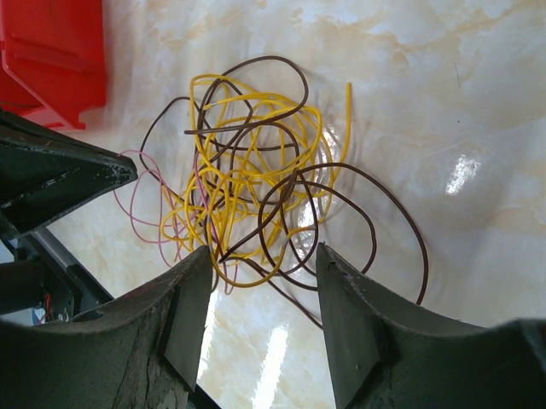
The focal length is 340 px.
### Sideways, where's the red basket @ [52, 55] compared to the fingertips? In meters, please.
Should be 0.174 m to the left.

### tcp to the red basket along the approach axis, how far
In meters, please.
The red basket is 0.185 m ahead.

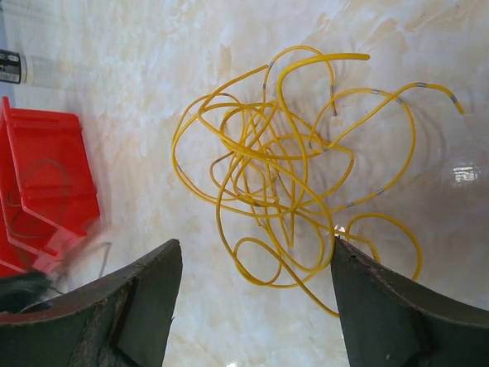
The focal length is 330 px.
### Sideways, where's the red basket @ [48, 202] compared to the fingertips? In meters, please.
Should be 0.230 m to the left.

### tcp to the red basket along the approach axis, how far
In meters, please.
The red basket is 0.143 m ahead.

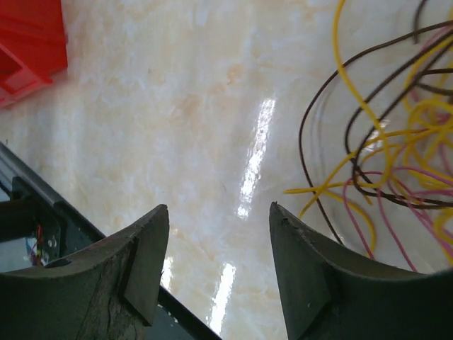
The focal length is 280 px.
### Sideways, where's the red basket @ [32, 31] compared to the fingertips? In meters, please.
Should be 0.213 m to the left.

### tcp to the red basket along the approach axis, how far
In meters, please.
The red basket is 0.239 m ahead.

